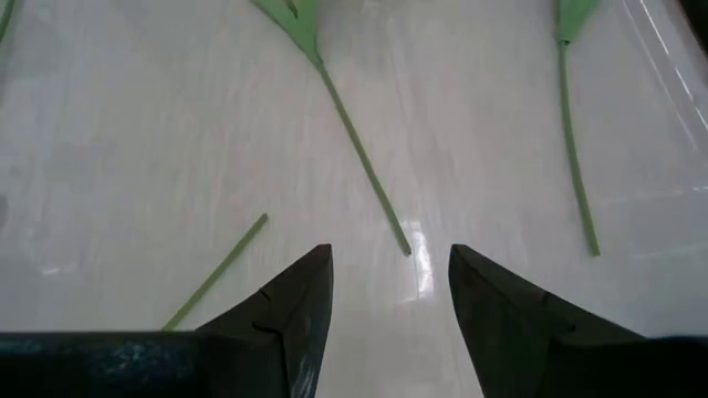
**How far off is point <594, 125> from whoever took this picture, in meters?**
Point <594, 125> sits about 0.293 m away.

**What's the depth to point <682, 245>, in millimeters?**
I'd estimate 258 mm.

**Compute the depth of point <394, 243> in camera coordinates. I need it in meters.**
0.256 m.

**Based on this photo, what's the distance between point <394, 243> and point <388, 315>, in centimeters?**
Roughly 4.9 cm in a straight line.

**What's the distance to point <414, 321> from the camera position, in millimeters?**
That's 238 mm.

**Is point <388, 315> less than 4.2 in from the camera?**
no

